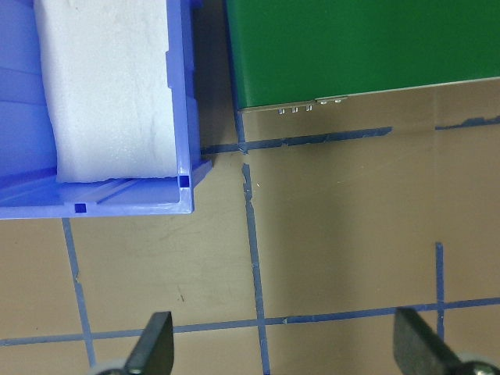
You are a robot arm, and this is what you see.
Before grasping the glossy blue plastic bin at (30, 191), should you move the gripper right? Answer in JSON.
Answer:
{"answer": false}
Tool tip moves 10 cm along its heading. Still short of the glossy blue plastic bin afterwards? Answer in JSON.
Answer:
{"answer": true}
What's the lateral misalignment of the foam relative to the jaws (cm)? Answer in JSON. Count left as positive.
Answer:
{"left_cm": 17.6}
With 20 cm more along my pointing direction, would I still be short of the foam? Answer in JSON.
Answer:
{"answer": true}
